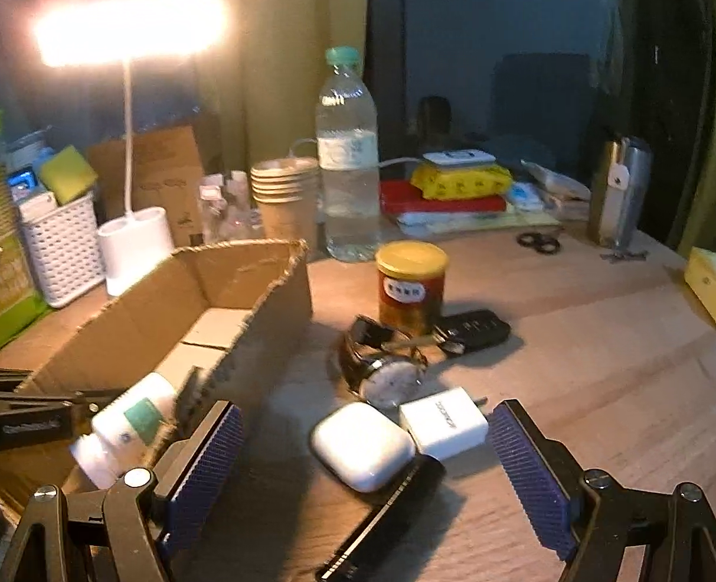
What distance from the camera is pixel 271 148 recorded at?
506 millimetres

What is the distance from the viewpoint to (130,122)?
0.310 meters

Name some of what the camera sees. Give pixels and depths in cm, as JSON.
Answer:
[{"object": "black folded knife", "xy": [390, 520], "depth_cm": 14.5}, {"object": "yellow-lidded jar", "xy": [412, 286], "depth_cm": 26.7}, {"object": "white earbud case", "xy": [360, 446], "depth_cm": 17.9}, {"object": "white charger plug", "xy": [446, 422], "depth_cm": 19.0}, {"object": "wristwatch", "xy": [390, 372], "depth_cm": 21.3}]

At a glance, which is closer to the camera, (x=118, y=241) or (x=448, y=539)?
(x=448, y=539)

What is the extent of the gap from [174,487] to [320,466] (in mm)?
140

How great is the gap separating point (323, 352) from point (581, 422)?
7.83 inches

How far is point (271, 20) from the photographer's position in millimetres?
404

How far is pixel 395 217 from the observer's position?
0.499 m

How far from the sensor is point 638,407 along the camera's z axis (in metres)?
0.199

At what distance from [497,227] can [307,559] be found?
1.518ft

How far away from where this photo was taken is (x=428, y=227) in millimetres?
484

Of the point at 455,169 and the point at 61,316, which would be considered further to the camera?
the point at 455,169

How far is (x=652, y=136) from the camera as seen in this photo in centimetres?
72.2

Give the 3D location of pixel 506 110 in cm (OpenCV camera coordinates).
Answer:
(30.5, -37.9, 64.8)

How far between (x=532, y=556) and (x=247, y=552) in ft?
0.474

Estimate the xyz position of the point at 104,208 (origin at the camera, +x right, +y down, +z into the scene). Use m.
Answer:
(-0.345, -0.114, 0.400)

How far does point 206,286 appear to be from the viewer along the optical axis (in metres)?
0.322
